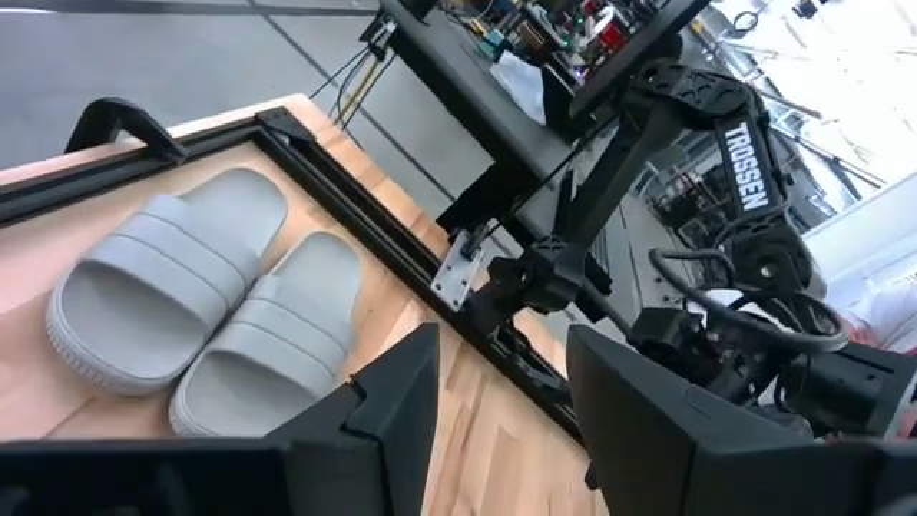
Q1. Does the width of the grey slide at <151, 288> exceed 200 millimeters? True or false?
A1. false

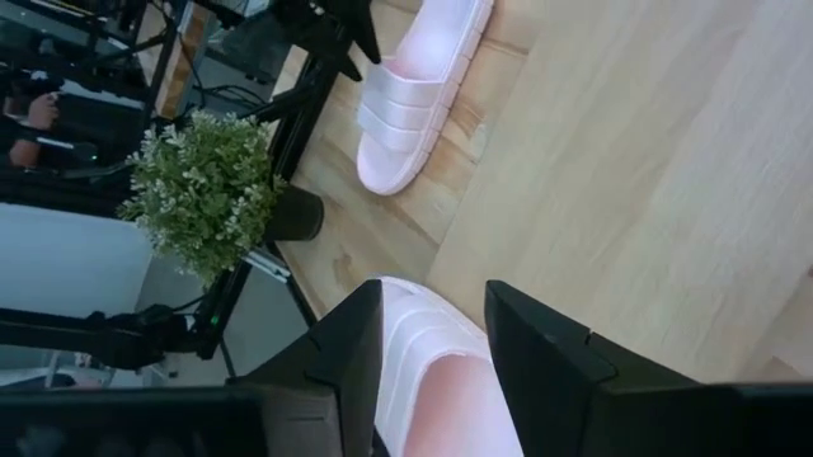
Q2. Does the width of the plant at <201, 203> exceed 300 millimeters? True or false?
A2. false

